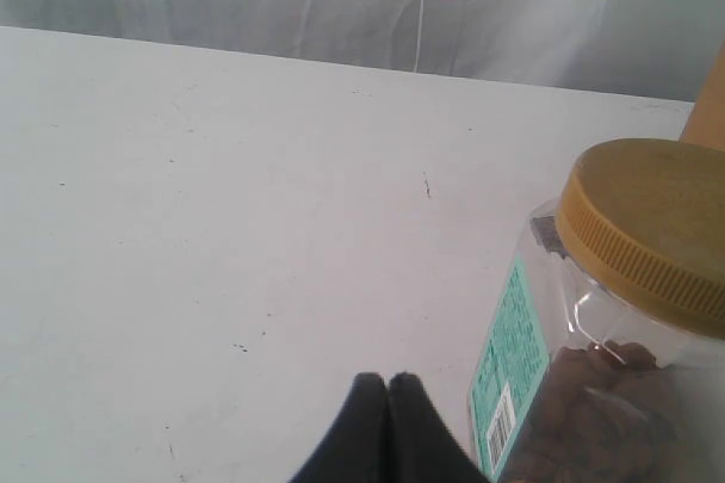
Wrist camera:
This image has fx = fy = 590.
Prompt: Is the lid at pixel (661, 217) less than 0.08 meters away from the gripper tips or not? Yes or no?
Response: No

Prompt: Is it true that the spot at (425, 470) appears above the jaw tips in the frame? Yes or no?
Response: No

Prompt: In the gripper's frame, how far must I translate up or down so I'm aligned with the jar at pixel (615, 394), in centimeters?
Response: Down: 3.4 centimeters

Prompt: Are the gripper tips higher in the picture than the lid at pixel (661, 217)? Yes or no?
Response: No

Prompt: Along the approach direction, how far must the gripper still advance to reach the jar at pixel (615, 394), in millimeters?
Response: Roughly 60 millimeters

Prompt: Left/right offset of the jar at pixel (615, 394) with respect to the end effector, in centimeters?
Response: Right: 7.3 centimeters

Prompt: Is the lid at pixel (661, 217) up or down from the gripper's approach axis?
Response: Up

